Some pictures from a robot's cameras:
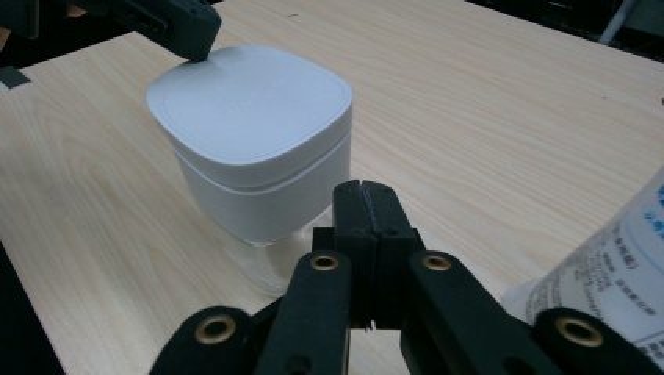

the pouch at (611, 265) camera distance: 4 inches.
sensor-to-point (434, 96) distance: 13 inches.
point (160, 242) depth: 9 inches.
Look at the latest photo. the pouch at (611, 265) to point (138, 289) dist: 9 inches.
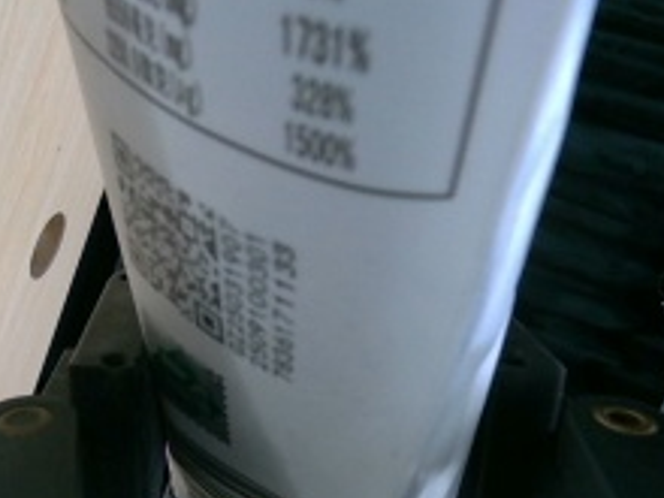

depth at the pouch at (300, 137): 2 inches.
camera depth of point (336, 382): 3 inches.
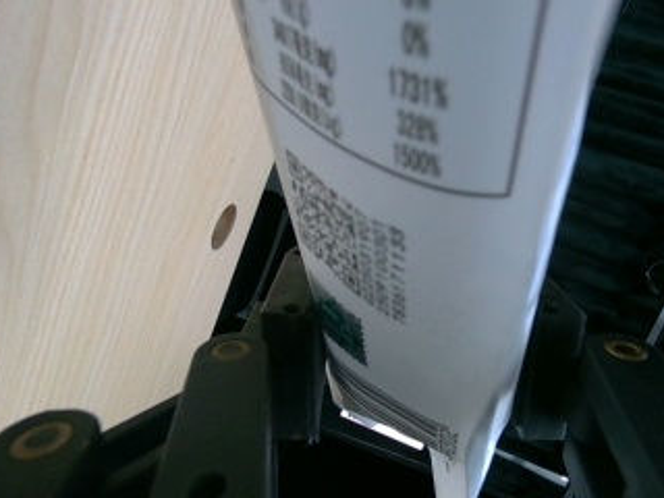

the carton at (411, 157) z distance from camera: 2 inches.
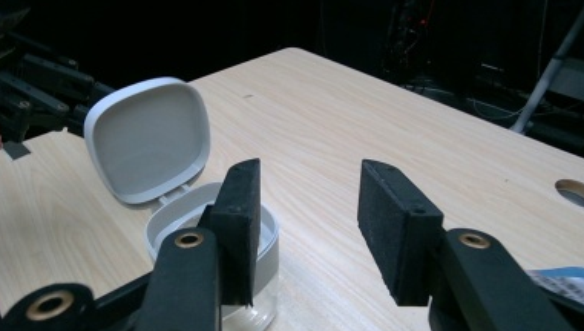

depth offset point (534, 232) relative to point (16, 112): 6 inches.
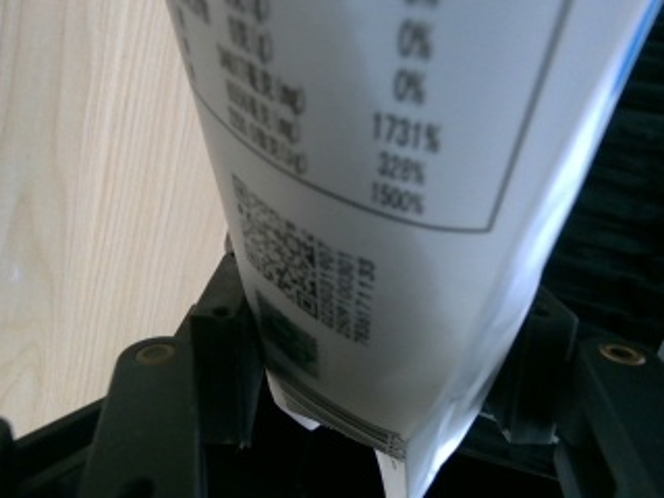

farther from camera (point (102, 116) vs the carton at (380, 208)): Point (102, 116).
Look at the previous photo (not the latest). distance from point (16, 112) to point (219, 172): 8 inches.
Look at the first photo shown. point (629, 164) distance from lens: 11 inches.
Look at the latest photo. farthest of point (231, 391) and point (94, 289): Point (94, 289).
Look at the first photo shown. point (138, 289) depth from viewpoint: 8 inches.
